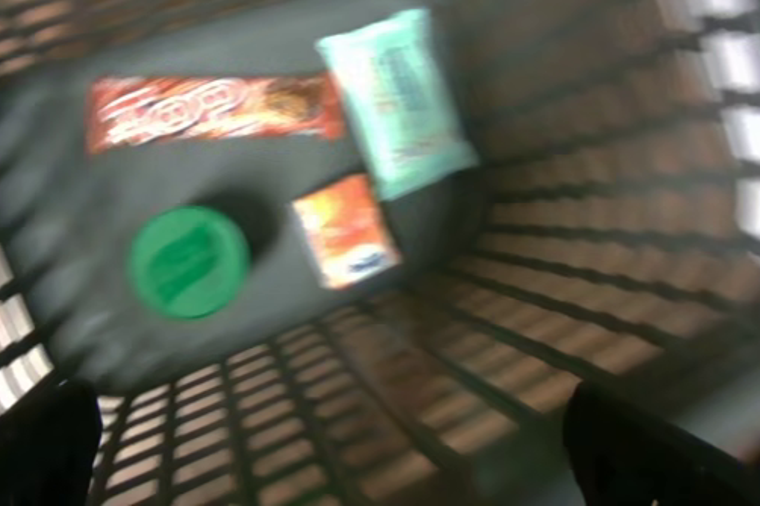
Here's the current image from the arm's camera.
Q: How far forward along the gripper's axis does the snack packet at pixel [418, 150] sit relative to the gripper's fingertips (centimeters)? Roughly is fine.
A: I'd say 30cm.
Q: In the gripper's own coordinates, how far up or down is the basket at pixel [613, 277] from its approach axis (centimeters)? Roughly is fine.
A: Move the gripper 7cm down.
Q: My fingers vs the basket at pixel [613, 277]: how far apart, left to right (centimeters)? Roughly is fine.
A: 16cm to the right, more or less.
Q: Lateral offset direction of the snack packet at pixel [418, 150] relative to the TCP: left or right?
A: Right!
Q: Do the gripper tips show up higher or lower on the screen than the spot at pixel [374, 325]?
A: In the photo, the gripper tips appear lower than the spot at pixel [374, 325].
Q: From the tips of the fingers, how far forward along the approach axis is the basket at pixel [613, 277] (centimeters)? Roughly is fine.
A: 17cm along the approach axis.
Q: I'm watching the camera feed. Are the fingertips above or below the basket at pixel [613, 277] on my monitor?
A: The fingertips appear below the basket at pixel [613, 277] in the photo.
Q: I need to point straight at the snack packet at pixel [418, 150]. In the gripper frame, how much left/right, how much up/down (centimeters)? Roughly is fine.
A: It's 7cm to the right and 4cm down.
